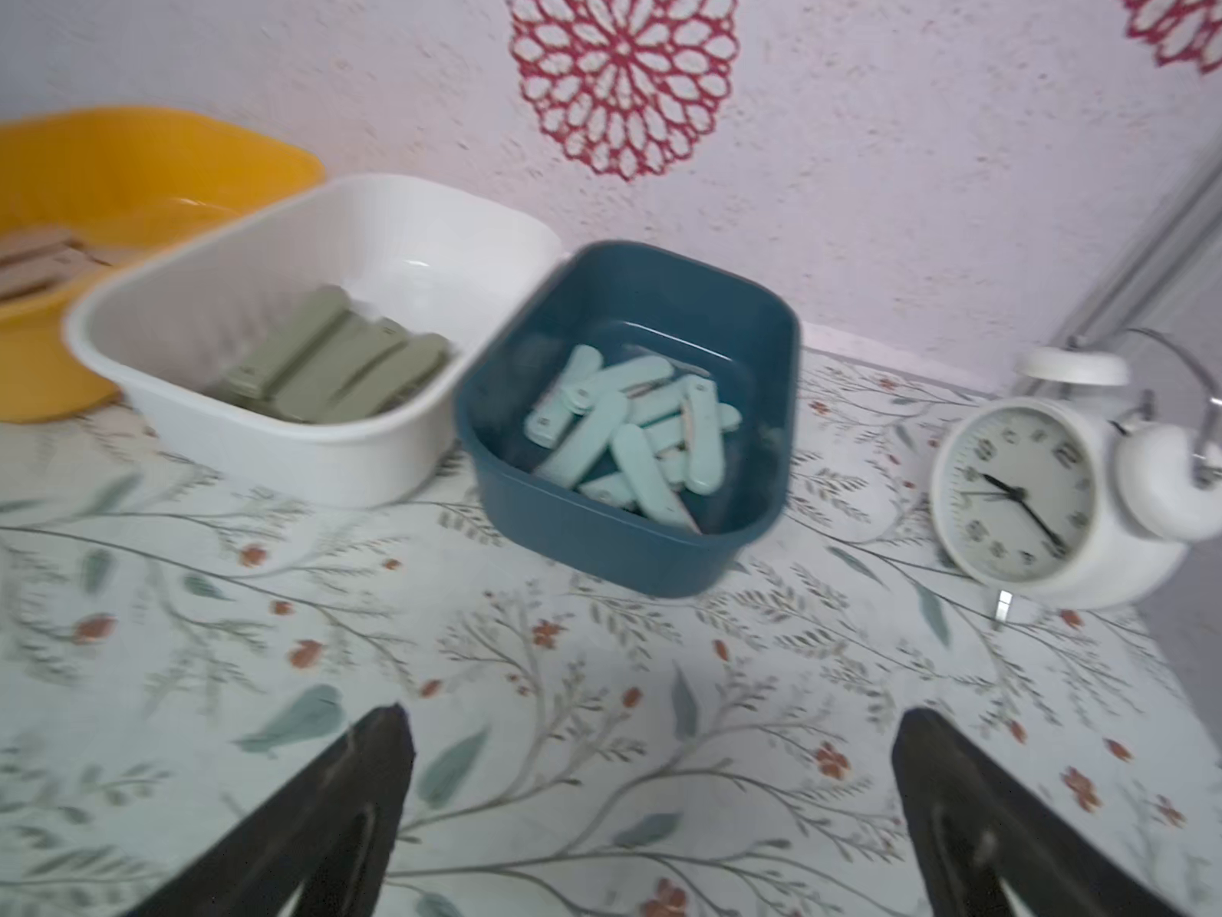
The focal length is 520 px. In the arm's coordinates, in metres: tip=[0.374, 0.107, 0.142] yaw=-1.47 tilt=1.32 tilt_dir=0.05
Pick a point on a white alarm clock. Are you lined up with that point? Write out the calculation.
White alarm clock: pixel (1076, 499)
Going straight down, the gripper lands at: (586, 898)
Error right in the image ≈ 0.226 m
Error up in the image ≈ 0.142 m
Image right, in the arm's axes = (cos(yaw), sin(yaw)) = (cos(-1.47), sin(-1.47)) = (0.101, -0.995)
Image up, in the arm's axes = (-sin(yaw), cos(yaw)) = (0.995, 0.101)
Move = error right × image right + error up × image up = 0.226 × (0.101, -0.995) + 0.142 × (0.995, 0.101) = (0.164, -0.211) m
Goal = tip + move = (0.374, 0.107) + (0.164, -0.211) = (0.538, -0.104) m
Length of the move = √(0.164² + (-0.211)²) = 0.267 m
Lined up (within 0.02 m)? 0.267 ≥ 0.02, so no
